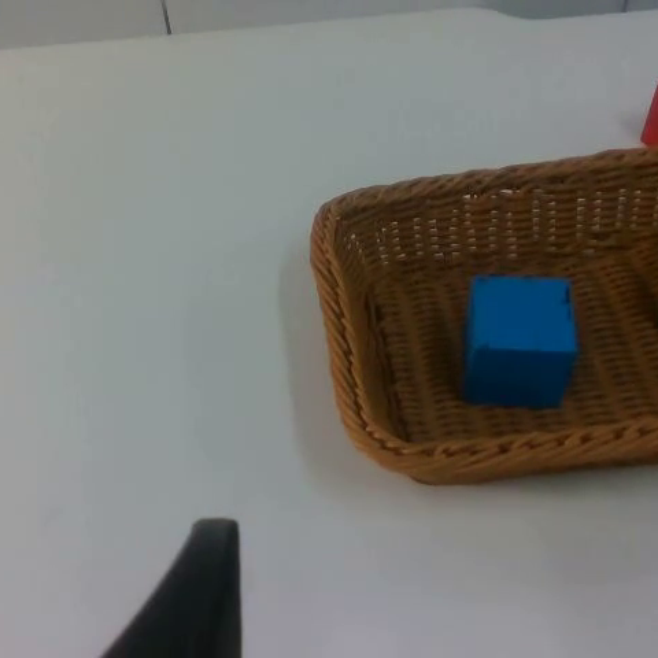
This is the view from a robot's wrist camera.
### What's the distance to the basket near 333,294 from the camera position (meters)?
~0.448 m

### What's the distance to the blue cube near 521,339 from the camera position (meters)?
~0.421 m

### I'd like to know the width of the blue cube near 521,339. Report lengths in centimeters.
~5.4 cm

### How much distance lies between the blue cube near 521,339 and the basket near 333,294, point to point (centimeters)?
~9.8 cm

